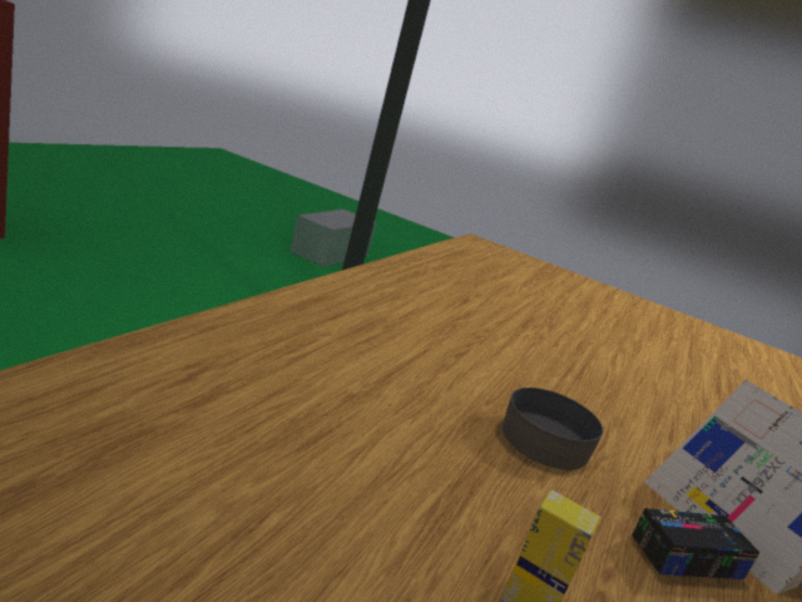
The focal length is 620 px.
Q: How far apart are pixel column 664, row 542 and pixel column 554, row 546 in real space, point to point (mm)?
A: 162 mm
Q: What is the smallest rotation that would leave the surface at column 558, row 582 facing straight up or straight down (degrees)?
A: 90 deg
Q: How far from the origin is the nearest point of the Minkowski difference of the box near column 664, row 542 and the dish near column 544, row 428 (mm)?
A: 91 mm
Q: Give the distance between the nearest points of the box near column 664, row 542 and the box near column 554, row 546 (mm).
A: 121 mm
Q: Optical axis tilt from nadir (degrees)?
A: 70 deg
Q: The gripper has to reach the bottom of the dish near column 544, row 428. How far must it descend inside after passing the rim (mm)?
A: 31 mm
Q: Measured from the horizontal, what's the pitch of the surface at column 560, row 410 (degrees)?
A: 86 deg
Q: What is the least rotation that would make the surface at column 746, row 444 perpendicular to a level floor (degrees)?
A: 37 deg
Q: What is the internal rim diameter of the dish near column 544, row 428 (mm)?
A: 101 mm
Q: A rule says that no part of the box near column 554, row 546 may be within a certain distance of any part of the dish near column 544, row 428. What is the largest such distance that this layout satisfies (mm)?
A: 178 mm
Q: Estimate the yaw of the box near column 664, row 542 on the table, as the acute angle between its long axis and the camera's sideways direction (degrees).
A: 11 deg
